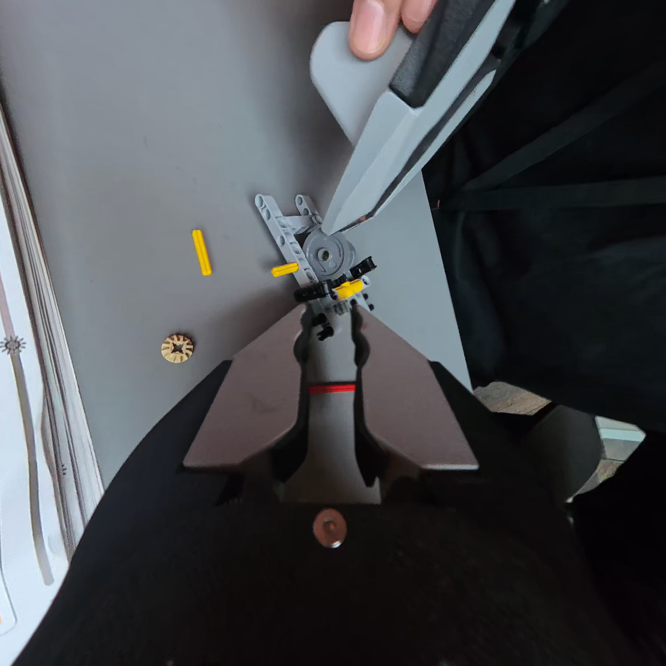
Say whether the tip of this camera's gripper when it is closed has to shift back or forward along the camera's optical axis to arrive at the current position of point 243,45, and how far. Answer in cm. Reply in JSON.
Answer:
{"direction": "forward", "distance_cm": 3.1}

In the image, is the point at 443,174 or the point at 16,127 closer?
the point at 16,127

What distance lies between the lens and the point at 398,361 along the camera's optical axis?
0.09 meters

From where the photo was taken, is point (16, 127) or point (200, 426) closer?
point (200, 426)

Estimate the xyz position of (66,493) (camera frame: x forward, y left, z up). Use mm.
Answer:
(99, 94, -57)

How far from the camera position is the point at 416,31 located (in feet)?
0.33

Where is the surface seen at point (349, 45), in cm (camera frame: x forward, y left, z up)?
(10.9, -0.6, 11.2)

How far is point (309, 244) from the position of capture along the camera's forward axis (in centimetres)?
15.3

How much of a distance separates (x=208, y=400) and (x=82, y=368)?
7.1 centimetres

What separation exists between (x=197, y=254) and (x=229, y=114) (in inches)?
3.74

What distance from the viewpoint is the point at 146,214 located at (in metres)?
0.13

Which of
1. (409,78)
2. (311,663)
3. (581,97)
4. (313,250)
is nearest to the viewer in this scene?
(311,663)

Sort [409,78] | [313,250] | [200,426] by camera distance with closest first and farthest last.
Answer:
[200,426], [409,78], [313,250]

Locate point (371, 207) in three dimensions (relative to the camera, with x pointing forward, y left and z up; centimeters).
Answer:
(13.6, -1.9, 6.1)

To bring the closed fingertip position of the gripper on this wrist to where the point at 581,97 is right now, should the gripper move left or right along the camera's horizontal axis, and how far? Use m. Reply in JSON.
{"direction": "right", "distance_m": 0.178}

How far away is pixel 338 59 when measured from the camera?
0.372ft

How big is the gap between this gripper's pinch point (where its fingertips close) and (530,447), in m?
0.28

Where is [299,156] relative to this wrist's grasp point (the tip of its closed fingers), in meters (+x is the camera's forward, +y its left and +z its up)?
(0.038, 0.022, 0.106)

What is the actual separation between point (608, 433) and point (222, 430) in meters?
2.23

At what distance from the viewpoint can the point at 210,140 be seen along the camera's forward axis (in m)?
0.16

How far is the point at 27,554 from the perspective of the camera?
0.09 m

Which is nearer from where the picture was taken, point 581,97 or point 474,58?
point 474,58

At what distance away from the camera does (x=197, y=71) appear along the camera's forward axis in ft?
0.53

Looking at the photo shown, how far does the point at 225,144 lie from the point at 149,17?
2.94 inches

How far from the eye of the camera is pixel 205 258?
140mm

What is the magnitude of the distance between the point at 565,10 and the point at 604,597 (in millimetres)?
401

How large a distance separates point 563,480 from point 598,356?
195 mm
